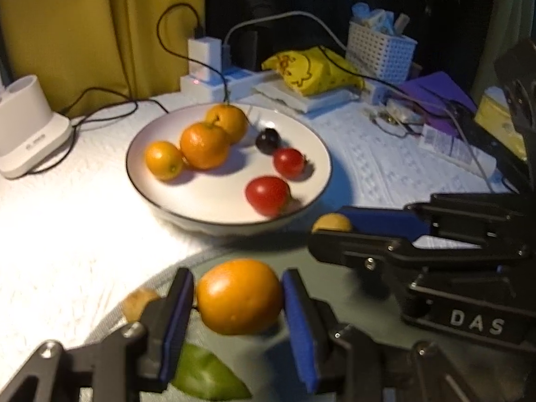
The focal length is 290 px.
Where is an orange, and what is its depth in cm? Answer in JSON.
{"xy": [239, 295], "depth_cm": 10.3}
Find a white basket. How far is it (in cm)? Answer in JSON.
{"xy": [381, 55], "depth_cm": 37.3}
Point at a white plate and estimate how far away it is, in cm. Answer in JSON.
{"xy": [208, 201], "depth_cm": 22.9}
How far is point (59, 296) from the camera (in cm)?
16.1
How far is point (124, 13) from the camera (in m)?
0.278
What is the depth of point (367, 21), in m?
0.360
